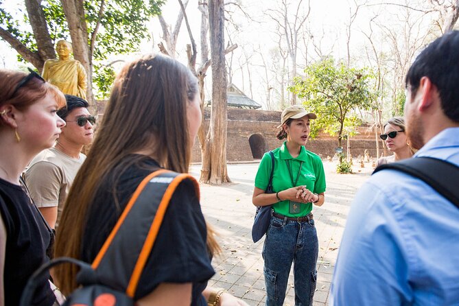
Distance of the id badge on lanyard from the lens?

7.3 feet

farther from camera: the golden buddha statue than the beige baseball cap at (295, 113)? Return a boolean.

true

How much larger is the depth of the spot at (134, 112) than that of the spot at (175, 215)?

0.5 feet

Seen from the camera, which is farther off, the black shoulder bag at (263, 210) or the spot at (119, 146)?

the black shoulder bag at (263, 210)

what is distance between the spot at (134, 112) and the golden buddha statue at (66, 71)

12.0 feet

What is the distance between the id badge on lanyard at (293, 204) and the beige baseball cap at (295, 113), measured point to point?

2.0 feet

